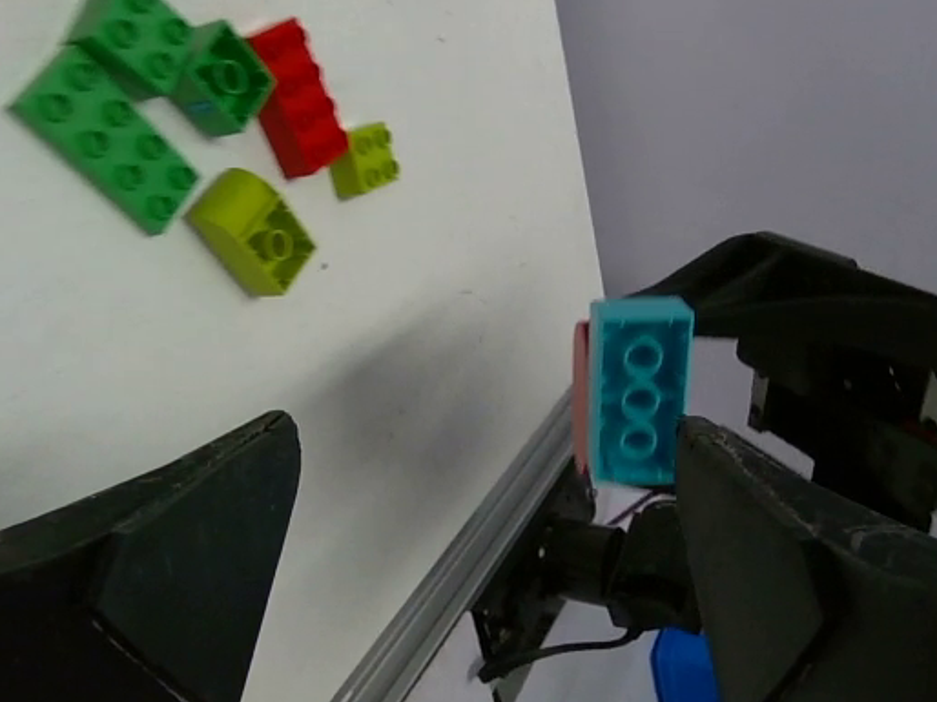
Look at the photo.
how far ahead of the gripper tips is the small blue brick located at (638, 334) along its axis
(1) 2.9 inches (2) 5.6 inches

1

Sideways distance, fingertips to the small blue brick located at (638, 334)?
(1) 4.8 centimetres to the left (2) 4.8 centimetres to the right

2

